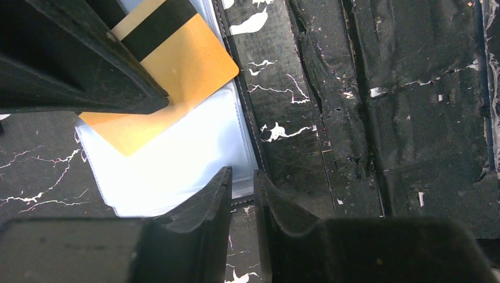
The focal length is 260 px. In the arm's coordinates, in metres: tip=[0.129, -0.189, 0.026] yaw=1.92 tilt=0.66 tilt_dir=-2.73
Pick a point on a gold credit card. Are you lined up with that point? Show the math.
Gold credit card: pixel (165, 35)
Spot straight below the gripper: (242, 170)
Gap right in the image ≈ -0.040 m
Gap up in the image ≈ 0.076 m
Image right, in the arm's axes = (cos(yaw), sin(yaw)) = (cos(1.92), sin(1.92)) = (-0.342, 0.940)
Image up, in the arm's axes = (-sin(yaw), cos(yaw)) = (-0.940, -0.342)
Move = gap right · image right + gap up · image up = -0.040 · (-0.342, 0.940) + 0.076 · (-0.940, -0.342) = (-0.058, -0.064) m
Target = tip + move = (0.129, -0.189) + (-0.058, -0.064) = (0.071, -0.253) m
Distance to move = √((-0.058)² + (-0.064)²) = 0.086 m
Lined up (within 0.02 m)? 0.086 ≥ 0.02, so no
